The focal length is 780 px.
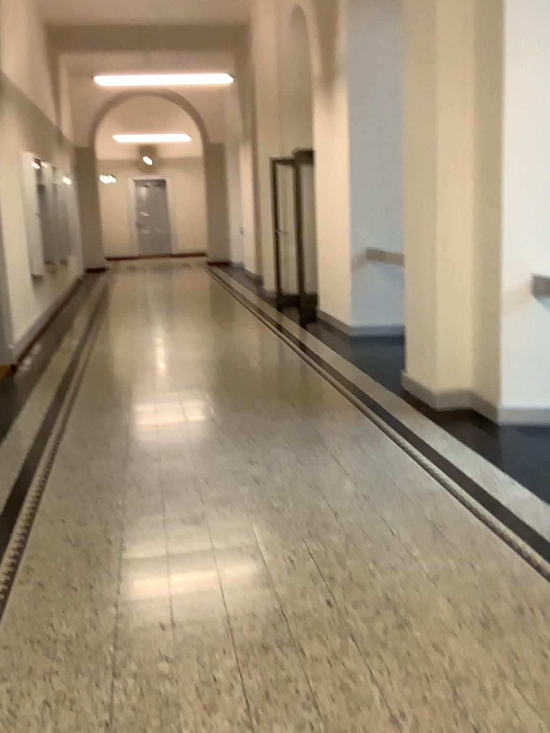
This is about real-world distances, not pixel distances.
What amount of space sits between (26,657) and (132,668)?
383mm

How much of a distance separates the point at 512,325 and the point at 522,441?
73cm

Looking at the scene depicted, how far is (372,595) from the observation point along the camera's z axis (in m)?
2.98

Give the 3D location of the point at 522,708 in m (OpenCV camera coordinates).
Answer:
(0.72, 0.99, 2.32)

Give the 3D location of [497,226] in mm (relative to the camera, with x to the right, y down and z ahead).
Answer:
(1370, -862, 4791)

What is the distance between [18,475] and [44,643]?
74.3 inches

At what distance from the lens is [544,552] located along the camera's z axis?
3.26 metres

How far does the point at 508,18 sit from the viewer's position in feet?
15.2

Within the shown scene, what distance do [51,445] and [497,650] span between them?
3.22 metres

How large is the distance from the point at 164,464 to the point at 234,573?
1.47 meters

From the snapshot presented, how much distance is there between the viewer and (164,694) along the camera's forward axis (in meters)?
2.43

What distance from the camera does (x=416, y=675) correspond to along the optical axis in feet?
8.14

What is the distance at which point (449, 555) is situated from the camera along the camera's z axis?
10.8 feet

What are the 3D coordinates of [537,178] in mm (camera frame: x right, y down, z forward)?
(1593, -1137, 4710)

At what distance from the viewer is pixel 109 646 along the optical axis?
2689 mm

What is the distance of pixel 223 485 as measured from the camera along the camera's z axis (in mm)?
4182

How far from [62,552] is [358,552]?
1290mm

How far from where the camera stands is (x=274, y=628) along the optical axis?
2.77 metres
